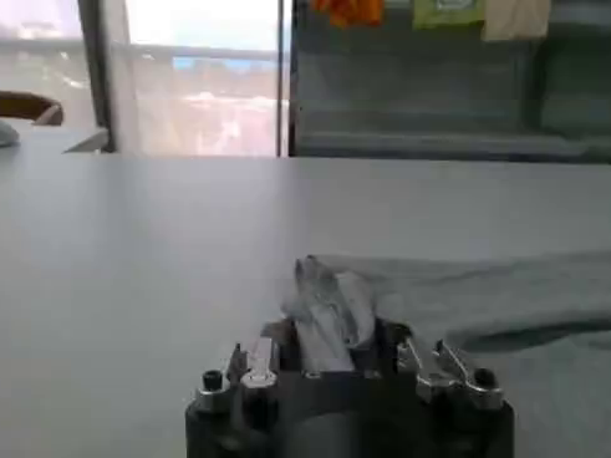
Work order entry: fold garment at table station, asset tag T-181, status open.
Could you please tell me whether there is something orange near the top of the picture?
Yes, there is.
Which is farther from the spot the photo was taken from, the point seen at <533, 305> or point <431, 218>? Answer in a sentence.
Point <431, 218> is further.
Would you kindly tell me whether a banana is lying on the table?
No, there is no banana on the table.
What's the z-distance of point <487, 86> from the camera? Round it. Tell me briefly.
Approximately 151 cm.
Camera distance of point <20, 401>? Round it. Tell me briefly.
Approximately 18 cm.
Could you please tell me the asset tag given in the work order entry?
T-181
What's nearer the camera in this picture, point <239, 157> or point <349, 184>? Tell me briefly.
Closer: point <349, 184>
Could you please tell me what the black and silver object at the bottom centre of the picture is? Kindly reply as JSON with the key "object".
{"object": "robotic gripper"}
